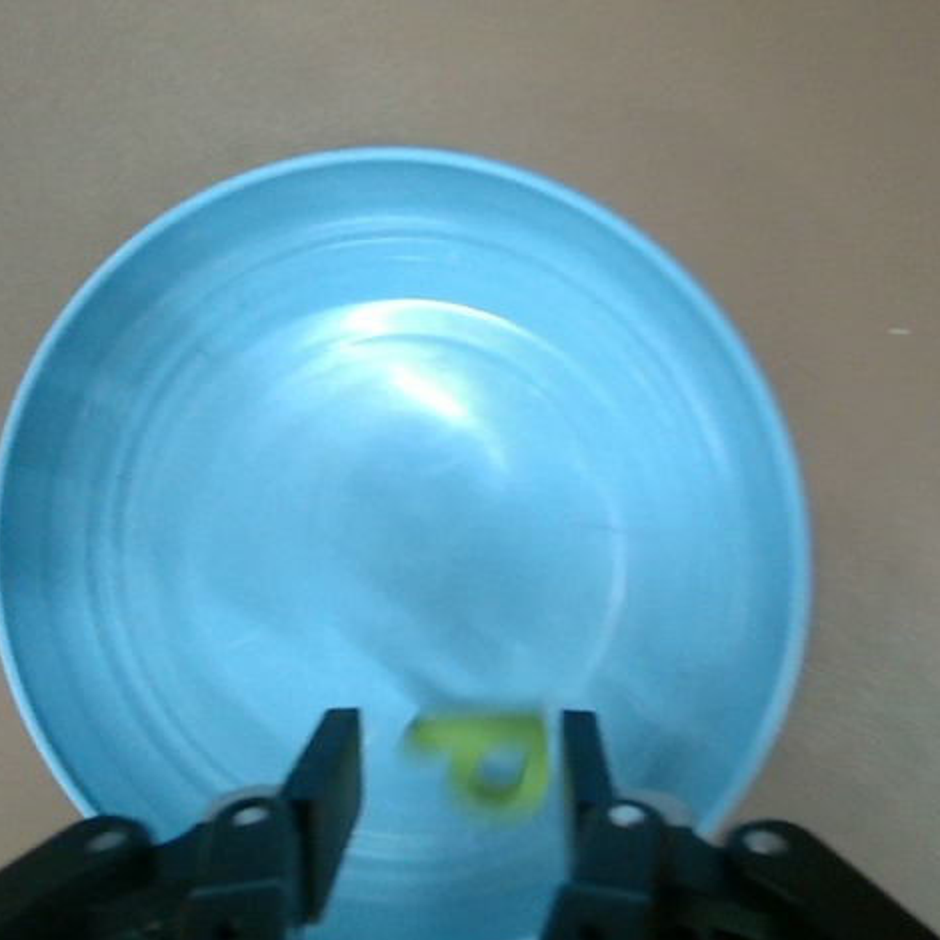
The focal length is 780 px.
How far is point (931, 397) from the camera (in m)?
0.200
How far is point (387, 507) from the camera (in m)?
0.205
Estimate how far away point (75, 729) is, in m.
0.199
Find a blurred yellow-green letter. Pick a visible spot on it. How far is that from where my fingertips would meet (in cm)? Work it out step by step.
Where the fingertips would meet: at (457, 781), depth ~ 16.4 cm
Blurred yellow-green letter: at (483, 757), depth ~ 20.7 cm
Ahead = object depth - fingertip depth = 20.7 - 16.4 = 4.3 cm
Right of the fingertips ~ 0.4 cm
Down from the fingertips ~ 1.0 cm
Straight-line distance = sqrt(ahead**2 + right**2 + down**2) = sqrt(4.3**2 + 0.4**2 + 1.0**2) = 4.4 cm
